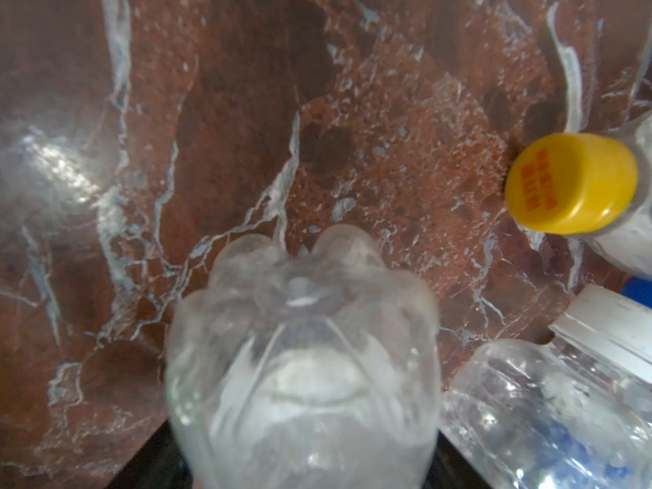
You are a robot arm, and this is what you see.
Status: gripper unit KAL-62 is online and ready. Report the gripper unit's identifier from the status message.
It is KAL-62.
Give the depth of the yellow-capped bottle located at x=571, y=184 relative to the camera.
95 millimetres.
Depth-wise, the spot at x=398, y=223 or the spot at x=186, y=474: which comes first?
The spot at x=186, y=474.
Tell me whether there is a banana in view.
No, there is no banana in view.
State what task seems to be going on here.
The gripper seems to be picking up or moving plastic bottles.
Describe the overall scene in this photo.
A clear plastic bottle is seen base-first in the lower middle, above a reddish-brown stone surface with pale veins. On the right are parts of other clear plastic containers, one with a yellow cap and one with a white cap. A bright patch of light reflects off the surface on the left.
